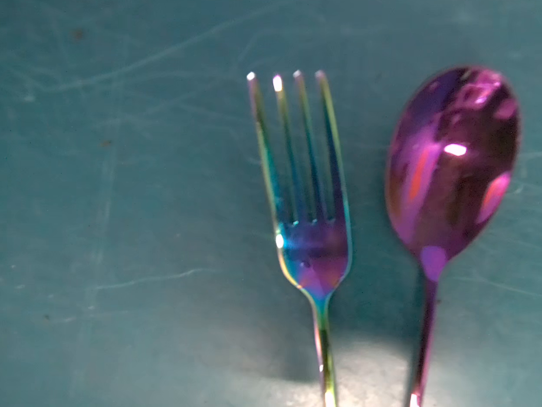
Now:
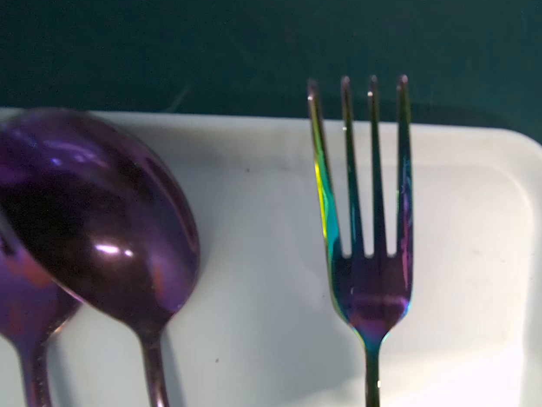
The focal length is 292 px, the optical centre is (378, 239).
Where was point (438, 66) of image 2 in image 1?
out of view
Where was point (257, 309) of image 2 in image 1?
out of view
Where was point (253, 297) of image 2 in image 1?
out of view
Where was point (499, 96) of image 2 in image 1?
out of view
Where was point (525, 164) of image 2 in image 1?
out of view
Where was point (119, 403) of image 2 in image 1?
out of view
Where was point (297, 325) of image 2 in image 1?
out of view
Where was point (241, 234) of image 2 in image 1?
out of view
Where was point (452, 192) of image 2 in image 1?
out of view
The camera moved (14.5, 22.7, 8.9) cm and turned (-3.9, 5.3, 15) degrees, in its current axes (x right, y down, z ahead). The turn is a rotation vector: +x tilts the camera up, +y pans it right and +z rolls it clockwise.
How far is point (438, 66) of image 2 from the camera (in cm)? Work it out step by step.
In image 1: out of view, so can't triangulate
Estimated depth ~ 9.9 cm
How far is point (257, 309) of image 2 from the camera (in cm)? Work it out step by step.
In image 1: out of view, so can't triangulate
Estimated depth ~ 10.1 cm
